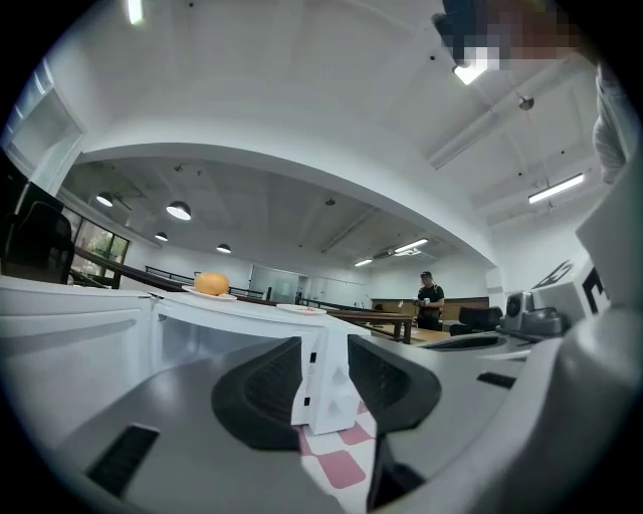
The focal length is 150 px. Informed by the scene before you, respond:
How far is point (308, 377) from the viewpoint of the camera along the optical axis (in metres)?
0.26

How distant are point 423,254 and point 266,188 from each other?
4808mm

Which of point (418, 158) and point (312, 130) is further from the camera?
point (418, 158)

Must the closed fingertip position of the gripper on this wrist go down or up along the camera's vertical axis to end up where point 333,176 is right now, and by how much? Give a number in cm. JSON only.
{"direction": "up", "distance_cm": 84.0}

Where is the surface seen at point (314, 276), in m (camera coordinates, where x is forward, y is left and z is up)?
(5.496, 0.293, -0.622)

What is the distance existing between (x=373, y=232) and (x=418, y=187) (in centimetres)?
252.2

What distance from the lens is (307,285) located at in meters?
5.45

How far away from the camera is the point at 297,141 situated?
1273 mm

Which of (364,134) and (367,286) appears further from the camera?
(367,286)

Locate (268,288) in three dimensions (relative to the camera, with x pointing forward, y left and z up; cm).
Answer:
(542.0, 202.2, -108.5)

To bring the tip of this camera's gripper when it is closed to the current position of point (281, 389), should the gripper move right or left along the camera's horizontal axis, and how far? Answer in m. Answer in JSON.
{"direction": "left", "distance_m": 0.032}

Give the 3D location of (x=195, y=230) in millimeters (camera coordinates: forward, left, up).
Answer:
(4402, 4522, 1041)

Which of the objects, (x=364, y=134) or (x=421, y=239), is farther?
(x=421, y=239)

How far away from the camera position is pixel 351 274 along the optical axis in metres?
5.92

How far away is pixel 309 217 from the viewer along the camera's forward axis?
388.3cm

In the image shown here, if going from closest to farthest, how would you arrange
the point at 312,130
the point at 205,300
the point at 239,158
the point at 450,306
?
the point at 205,300
the point at 239,158
the point at 312,130
the point at 450,306

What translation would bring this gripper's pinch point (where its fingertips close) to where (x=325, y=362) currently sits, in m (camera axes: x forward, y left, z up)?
(0.139, 0.004, -0.138)

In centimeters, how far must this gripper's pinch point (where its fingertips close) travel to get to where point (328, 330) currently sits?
18.1

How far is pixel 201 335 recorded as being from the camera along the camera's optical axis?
387 mm

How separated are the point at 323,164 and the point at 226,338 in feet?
4.93

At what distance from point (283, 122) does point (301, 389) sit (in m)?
2.04

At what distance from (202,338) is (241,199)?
12.358 ft

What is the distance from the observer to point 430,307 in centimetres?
200.7

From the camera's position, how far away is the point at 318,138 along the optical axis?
1368 mm

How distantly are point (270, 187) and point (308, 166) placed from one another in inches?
83.05

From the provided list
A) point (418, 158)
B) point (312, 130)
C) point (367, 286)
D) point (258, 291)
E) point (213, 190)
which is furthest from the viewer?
point (367, 286)

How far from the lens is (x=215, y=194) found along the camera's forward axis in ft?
10.16
